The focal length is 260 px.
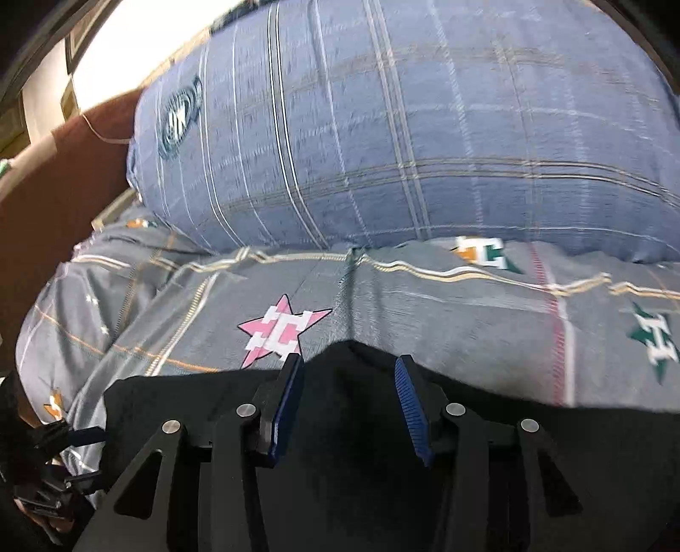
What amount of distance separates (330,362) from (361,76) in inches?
12.58

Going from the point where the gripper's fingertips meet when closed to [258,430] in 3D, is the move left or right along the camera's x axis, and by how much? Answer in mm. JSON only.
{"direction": "left", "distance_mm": 28}

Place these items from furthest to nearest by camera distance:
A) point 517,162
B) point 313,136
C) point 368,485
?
1. point 313,136
2. point 517,162
3. point 368,485

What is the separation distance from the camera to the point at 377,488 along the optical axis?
10.6 cm

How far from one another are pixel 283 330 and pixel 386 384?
0.126 m

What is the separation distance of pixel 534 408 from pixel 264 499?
0.167 meters

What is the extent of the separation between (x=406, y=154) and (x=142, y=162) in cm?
55.6

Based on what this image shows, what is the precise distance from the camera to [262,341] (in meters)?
0.236

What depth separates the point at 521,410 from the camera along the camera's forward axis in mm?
125

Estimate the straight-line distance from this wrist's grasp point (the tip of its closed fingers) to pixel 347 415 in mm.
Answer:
37

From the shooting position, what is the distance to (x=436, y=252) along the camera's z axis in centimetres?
29.4

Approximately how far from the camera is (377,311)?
0.763 feet

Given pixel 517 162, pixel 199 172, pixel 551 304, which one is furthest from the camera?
pixel 199 172

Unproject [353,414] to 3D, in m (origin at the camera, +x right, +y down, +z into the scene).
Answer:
(0.004, 0.071, 0.140)

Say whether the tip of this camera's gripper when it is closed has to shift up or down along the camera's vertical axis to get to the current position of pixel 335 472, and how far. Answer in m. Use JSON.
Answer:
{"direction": "down", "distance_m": 0.059}

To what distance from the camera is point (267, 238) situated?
39.3cm

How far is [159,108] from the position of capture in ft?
1.085

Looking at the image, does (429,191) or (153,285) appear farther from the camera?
(153,285)

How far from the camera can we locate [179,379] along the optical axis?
0.169 metres

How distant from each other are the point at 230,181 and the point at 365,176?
0.213 meters

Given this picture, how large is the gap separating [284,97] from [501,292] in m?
0.355

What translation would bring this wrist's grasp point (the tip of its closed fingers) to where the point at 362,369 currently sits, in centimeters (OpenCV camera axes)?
(0.9, 1.2, 3.2)

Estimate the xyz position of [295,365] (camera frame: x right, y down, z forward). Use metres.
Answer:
(-0.021, 0.030, 0.104)

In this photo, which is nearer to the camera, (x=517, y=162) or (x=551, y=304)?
(x=551, y=304)

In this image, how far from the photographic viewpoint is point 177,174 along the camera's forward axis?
37.7 centimetres

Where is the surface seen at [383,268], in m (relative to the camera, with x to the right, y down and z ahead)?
(0.041, -0.026, 0.284)

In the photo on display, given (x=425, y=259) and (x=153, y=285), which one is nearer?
(x=425, y=259)
